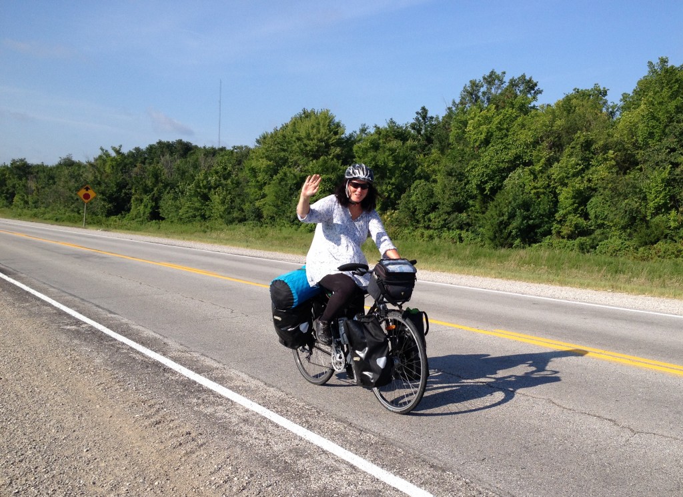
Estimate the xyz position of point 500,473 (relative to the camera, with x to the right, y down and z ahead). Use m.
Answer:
(1.03, 1.46, 3.80)

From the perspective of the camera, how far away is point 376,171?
144ft

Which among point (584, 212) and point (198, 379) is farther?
point (584, 212)

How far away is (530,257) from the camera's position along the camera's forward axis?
74.8 ft

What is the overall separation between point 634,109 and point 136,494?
136 feet

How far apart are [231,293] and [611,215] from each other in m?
24.3

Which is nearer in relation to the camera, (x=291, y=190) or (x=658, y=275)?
(x=658, y=275)

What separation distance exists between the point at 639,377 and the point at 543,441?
243 centimetres

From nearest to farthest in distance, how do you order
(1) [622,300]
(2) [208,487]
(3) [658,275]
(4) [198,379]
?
(2) [208,487] < (4) [198,379] < (1) [622,300] < (3) [658,275]

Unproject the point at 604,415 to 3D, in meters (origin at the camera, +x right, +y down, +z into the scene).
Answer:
(2.21, 1.41, 4.92)

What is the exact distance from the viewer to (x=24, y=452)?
407 centimetres

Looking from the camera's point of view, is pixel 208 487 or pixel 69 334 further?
pixel 69 334

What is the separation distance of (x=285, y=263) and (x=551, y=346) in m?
13.0

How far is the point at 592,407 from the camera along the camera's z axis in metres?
5.12

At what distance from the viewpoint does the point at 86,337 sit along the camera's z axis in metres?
7.72

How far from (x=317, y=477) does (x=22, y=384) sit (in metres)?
3.52

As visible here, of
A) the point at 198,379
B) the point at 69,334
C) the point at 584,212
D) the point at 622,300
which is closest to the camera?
the point at 198,379

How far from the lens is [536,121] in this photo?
126 feet

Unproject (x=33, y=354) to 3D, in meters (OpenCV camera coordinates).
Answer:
(-3.57, 1.23, 6.79)

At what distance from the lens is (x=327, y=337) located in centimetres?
528

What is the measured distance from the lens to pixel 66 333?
26.1ft

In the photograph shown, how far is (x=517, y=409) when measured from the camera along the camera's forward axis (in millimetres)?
5062

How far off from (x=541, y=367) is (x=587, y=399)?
1.16 meters
